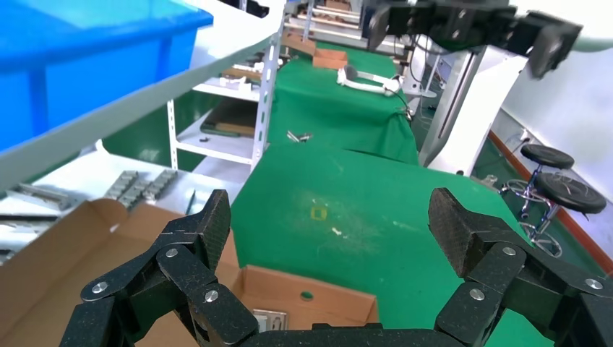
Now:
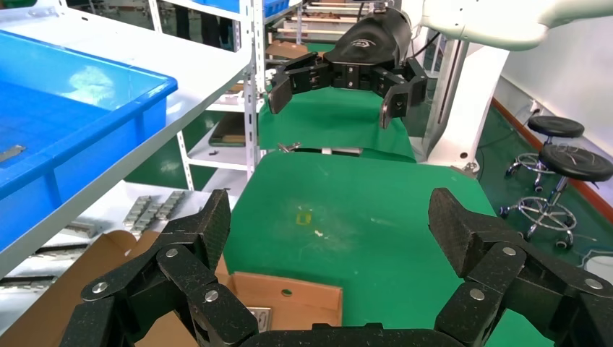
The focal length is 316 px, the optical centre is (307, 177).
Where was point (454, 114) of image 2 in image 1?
[455, 130]
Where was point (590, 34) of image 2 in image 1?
[585, 71]
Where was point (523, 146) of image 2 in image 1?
[510, 173]
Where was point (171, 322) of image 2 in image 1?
[171, 322]
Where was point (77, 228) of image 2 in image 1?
[46, 197]
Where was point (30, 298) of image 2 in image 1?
out of view
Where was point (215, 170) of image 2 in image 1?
[204, 158]
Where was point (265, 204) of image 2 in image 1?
[275, 193]
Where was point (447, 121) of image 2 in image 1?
[448, 135]
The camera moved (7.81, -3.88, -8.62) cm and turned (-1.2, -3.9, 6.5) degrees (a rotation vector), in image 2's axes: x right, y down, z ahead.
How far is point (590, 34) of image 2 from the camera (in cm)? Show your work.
Match in image 1: (585, 71)
Lens distortion: small
Corrected for the turn = (585, 71) rotated by (1.2, 3.9, -6.5) degrees = (613, 22)
Shift in x = 613 - 590 = 23 px
Pixels from centre = 613 - 307 = 306 px
Depth = (focal length · move right - pixels from centre · move ahead) / shift = (316 · 7.81 - 306 · (-8.62)) / 23 = (2467.96 - (-2637.72)) / 23 = 5105.68 / 23 = 222.0 cm
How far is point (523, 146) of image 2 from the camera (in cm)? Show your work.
Match in image 1: (510, 173)
Lens distortion: small
Corrected for the turn = (510, 173) rotated by (1.2, 3.9, -6.5) degrees = (540, 141)
Shift in x = 540 - 523 = 17 px
Pixels from centre = 540 - 307 = 233 px
Depth = (focal length · move right - pixels from centre · move ahead) / shift = (316 · 7.81 - 233 · (-8.62)) / 17 = (2467.96 - (-2008.46)) / 17 = 4476.42 / 17 = 263.3 cm
